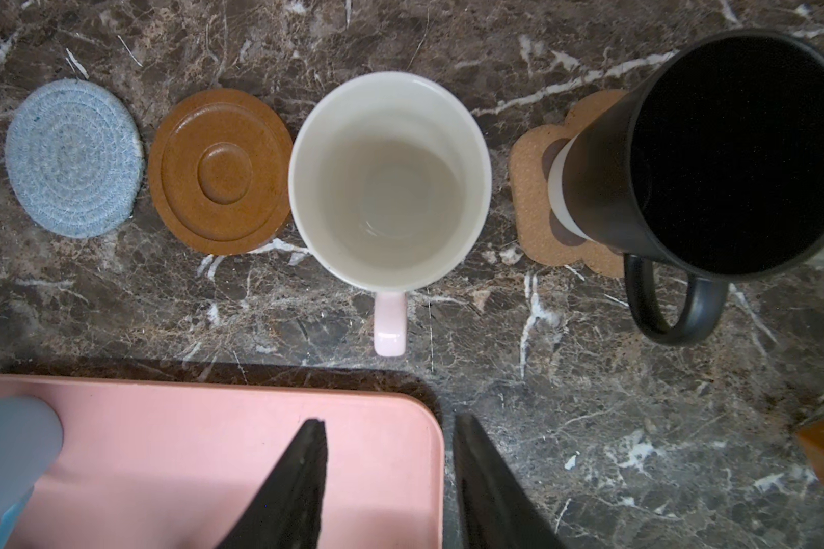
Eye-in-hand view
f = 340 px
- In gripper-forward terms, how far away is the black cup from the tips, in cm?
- 10.7 cm
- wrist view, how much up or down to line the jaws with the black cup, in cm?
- 3.4 cm up
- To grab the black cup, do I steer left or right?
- Right
